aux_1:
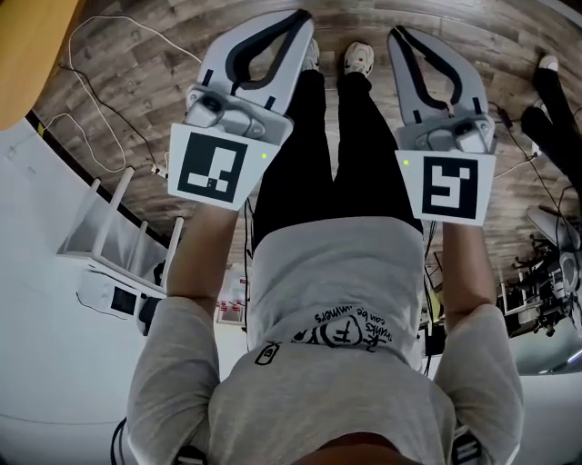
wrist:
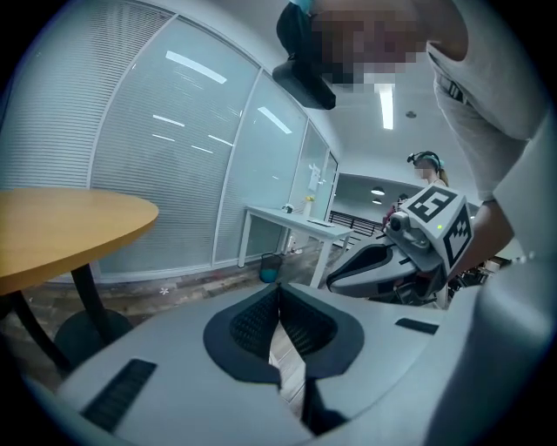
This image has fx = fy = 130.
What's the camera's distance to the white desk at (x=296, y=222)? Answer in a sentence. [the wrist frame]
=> The white desk at (x=296, y=222) appears at a camera distance of 1.04 m.
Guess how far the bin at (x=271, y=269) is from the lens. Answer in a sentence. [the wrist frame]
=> Relative to the camera, the bin at (x=271, y=269) sits at a depth of 1.38 m.
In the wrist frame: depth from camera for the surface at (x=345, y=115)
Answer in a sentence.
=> Looking through the camera, the surface at (x=345, y=115) is about 2.57 m away.
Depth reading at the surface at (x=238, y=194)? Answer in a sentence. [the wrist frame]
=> The depth of the surface at (x=238, y=194) is 1.33 m.
